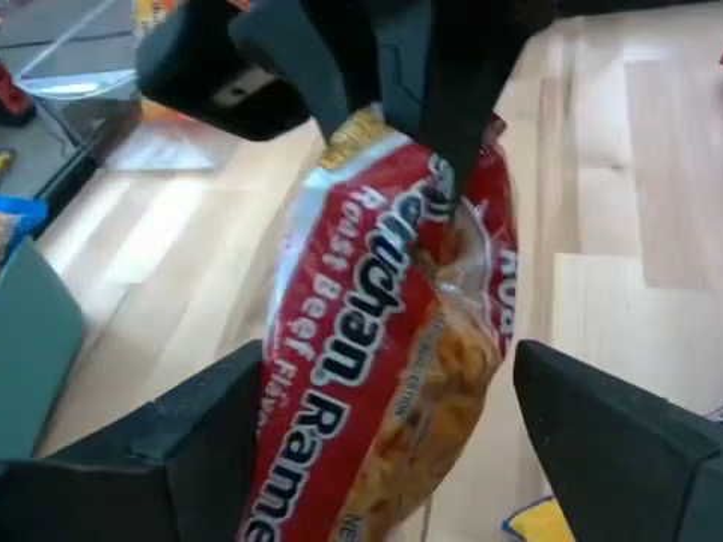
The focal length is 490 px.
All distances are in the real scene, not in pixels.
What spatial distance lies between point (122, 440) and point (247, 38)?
12.4 cm

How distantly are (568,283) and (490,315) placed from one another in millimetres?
173

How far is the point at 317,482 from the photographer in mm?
90

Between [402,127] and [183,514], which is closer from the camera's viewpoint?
[183,514]

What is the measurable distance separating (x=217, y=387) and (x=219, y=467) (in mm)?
12

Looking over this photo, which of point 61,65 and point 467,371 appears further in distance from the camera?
point 61,65

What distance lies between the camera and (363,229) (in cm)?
9.2

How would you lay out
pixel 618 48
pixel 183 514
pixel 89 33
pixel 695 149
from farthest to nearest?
pixel 89 33 → pixel 618 48 → pixel 695 149 → pixel 183 514

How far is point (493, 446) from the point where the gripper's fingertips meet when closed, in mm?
136

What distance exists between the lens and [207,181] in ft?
1.336

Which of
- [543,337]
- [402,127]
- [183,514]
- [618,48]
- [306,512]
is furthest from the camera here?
[618,48]

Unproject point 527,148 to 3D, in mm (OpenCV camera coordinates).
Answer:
(116, -86, 343)

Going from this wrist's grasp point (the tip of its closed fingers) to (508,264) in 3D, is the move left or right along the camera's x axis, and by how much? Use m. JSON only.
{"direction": "right", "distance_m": 0.029}

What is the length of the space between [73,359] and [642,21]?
506mm

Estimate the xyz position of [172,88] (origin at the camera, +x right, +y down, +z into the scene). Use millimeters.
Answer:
(-68, -66, 174)

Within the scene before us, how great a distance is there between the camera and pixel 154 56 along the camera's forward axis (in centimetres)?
17.1

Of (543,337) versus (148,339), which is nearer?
(543,337)

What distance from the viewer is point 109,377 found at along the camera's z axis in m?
0.296

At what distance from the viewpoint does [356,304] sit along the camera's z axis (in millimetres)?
91

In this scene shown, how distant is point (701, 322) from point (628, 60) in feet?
0.796

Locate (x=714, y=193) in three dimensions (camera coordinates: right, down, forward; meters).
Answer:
(0.203, -0.044, 0.282)

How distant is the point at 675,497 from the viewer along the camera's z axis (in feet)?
0.202

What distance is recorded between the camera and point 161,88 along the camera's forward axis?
17.3cm

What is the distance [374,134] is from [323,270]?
0.036 metres

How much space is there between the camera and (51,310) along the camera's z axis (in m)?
0.285

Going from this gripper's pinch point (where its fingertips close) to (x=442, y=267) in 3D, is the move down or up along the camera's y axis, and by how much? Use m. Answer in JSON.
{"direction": "up", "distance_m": 0.021}

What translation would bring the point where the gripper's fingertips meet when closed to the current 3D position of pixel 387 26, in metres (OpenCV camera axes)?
(-0.001, -0.079, 0.008)
